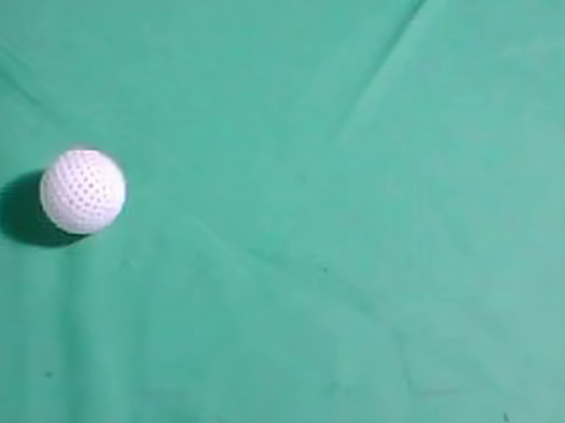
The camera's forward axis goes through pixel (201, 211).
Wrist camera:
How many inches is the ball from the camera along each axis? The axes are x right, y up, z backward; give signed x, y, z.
-2.1, 0.4, -18.0

